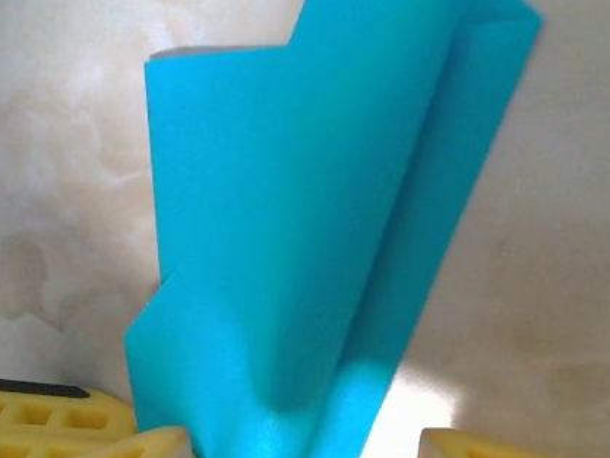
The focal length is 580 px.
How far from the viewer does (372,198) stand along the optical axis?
9.5 cm

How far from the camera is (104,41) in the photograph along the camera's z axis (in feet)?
0.42

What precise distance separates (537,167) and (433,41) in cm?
2.4

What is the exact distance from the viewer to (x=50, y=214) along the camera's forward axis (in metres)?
0.15

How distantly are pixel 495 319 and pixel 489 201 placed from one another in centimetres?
1.9

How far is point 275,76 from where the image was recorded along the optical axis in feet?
0.33

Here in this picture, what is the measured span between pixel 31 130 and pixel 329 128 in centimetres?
9.4

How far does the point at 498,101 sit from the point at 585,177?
16 mm

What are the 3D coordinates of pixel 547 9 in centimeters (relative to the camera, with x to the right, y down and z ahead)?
(3.3, -3.0, 7.8)

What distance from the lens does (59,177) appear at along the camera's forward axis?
14.8 cm

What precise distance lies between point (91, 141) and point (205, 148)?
39 mm

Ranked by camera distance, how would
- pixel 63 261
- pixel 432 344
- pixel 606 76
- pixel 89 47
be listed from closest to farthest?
pixel 606 76, pixel 432 344, pixel 89 47, pixel 63 261

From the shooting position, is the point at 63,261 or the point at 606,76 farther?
the point at 63,261

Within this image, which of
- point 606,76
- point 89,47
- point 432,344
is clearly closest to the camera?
point 606,76

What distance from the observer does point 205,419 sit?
11.7 centimetres

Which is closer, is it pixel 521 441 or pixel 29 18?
pixel 521 441

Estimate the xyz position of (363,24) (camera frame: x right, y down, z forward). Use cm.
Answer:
(0.9, -3.1, 8.8)

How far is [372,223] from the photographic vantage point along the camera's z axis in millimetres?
96

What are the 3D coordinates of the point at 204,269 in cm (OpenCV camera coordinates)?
(-2.1, 0.9, 12.0)

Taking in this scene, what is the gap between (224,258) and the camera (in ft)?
0.38

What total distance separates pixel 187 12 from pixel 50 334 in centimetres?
10.2

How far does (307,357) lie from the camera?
10.8 centimetres
